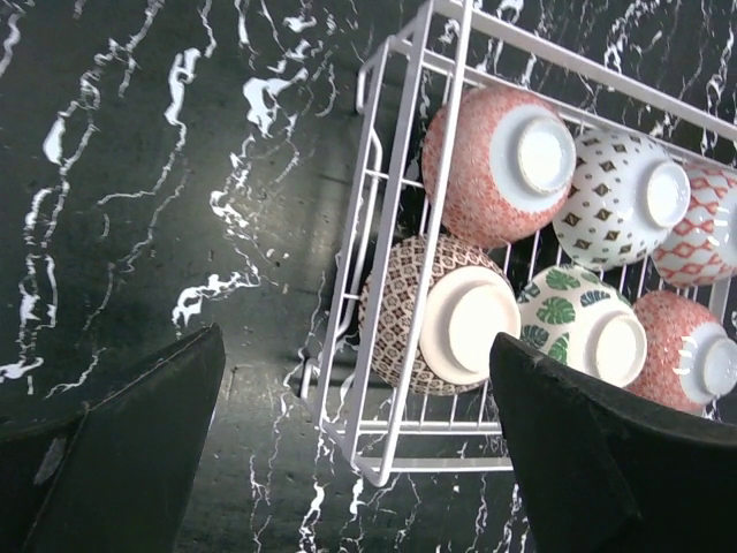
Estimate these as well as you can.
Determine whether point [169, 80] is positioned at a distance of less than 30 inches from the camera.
yes
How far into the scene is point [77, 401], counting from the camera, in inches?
approx. 3.4 inches
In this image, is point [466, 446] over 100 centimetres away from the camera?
no
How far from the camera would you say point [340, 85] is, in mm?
approx. 334 millimetres
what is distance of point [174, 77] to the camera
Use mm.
approx. 291 millimetres
